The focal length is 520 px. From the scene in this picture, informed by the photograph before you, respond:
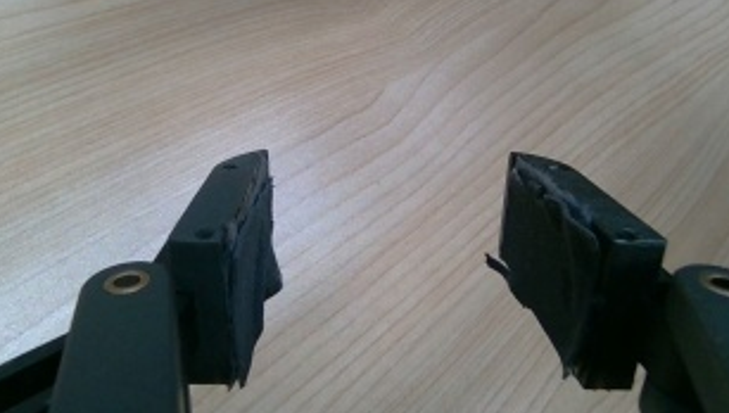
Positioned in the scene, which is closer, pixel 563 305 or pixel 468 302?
pixel 563 305

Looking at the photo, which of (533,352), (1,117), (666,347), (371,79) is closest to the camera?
(666,347)

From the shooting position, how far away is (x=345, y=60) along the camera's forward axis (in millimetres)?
207

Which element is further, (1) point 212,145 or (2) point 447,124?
(2) point 447,124

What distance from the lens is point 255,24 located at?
0.198 meters

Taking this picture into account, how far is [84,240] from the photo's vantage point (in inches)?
5.81

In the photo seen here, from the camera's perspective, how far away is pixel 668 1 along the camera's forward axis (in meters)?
0.304

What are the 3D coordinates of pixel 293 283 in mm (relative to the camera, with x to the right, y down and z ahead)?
(-23, 24, 164)

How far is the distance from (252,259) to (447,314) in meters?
0.106

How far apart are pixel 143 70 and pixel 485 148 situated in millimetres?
135

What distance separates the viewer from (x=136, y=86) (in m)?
0.171

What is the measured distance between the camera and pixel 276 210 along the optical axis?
17.2 cm

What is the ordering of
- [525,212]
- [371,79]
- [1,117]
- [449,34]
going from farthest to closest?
[449,34] → [371,79] → [1,117] → [525,212]

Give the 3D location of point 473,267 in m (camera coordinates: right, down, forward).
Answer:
(0.039, 0.022, 0.189)

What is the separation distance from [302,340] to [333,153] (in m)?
0.068

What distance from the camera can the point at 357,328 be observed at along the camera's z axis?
0.544ft

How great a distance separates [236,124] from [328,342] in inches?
3.18

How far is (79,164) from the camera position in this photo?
0.509 feet

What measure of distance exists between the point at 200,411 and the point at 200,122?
92 mm

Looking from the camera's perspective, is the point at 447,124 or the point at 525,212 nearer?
the point at 525,212

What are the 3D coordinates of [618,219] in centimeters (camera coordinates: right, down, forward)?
(3.7, 0.2, 7.8)

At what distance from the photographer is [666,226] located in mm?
230

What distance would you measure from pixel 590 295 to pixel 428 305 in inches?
4.05
